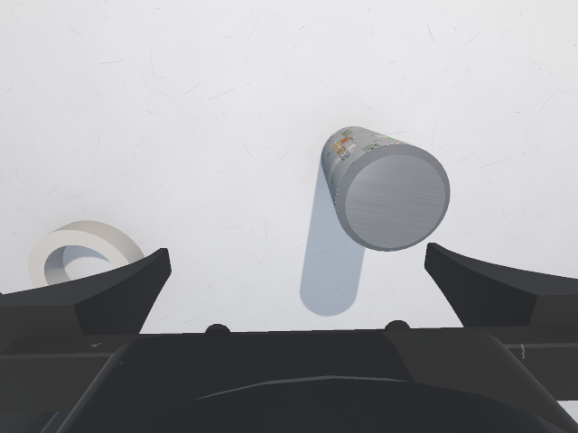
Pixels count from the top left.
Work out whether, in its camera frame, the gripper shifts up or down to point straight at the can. up
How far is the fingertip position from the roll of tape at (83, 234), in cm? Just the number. 25.3
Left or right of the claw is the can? right
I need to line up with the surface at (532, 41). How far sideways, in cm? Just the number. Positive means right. 18.3
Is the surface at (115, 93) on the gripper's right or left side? left
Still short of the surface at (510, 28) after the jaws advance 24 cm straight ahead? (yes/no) no
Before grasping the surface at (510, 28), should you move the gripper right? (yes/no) yes
